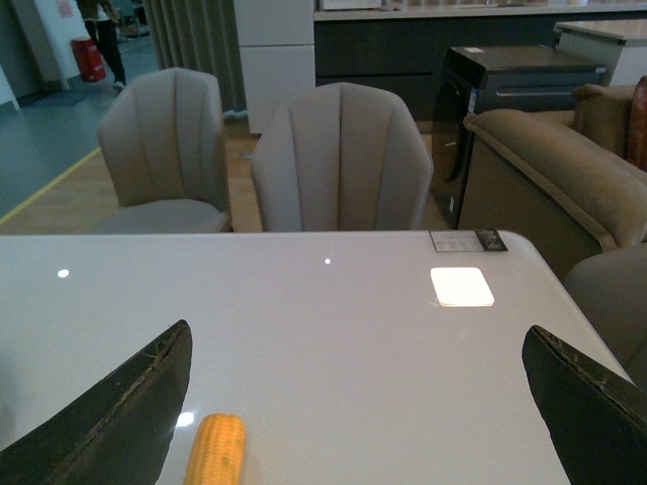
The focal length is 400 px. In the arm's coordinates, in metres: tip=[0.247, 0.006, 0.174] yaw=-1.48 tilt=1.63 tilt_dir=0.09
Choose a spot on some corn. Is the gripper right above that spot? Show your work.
Corn: pixel (214, 449)
Spot straight below the gripper: below the picture
Offset right in the picture ~ -0.121 m
Offset up in the picture ~ 0.175 m
Picture right, in the arm's axes = (cos(yaw), sin(yaw)) = (cos(-1.48), sin(-1.48)) = (0.091, -0.996)
Picture up, in the arm's axes = (-sin(yaw), cos(yaw)) = (0.996, 0.091)
Move = offset right * picture right + offset up * picture up = -0.121 * (0.091, -0.996) + 0.175 * (0.996, 0.091) = (0.163, 0.136) m
Goal = tip + move = (0.247, 0.006) + (0.163, 0.136) = (0.410, 0.142) m
Length of the move = sqrt(0.163**2 + 0.136**2) = 0.212 m
Lined up (within 0.02 m)? 0.212 >= 0.02, so no
